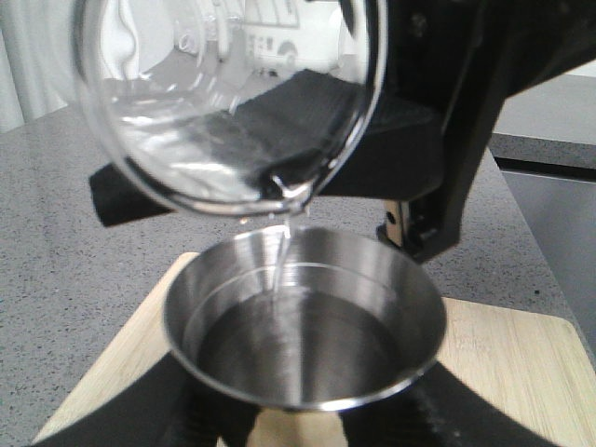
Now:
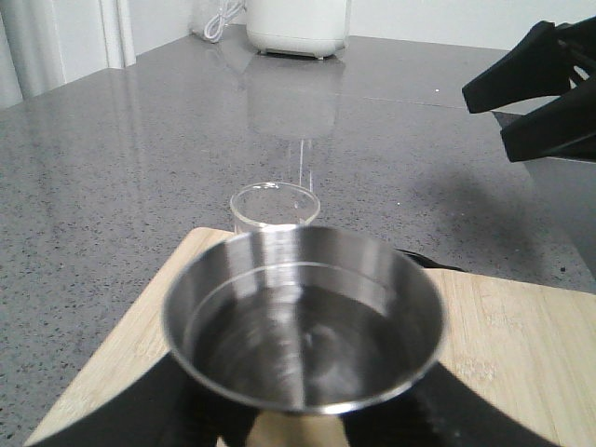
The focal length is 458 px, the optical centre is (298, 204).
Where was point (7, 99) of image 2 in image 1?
[9, 122]
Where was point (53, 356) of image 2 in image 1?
[45, 378]
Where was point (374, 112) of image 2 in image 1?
hidden
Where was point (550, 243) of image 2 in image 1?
[527, 266]
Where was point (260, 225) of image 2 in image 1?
hidden
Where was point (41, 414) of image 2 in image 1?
[32, 435]
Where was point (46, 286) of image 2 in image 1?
[40, 310]
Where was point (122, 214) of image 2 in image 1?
[116, 238]
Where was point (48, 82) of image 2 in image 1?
[49, 105]
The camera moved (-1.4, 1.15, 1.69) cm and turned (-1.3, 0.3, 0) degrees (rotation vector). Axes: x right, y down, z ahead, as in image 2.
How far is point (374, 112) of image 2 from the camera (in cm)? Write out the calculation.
Match in image 1: hidden, so can't triangulate
Depth by eye ~ 66.4 cm
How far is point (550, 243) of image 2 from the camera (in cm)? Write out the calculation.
Match in image 1: (527, 266)
Lens distortion: small
Without the rotation = (527, 266) rotated by (1.3, -0.3, 0) degrees = (523, 255)
Parallax in x = 523 - 550 = -27 px
Pixels from centre = 523 - 298 = 225 px
Depth = (focal length * move right - pixels from centre * move ahead) / parallax = (458 * (-1.4) - 225 * 1.69) / (-27) = (-641.2 - 380.25) / (-27) = -1021.45 / (-27) = 37.8 cm
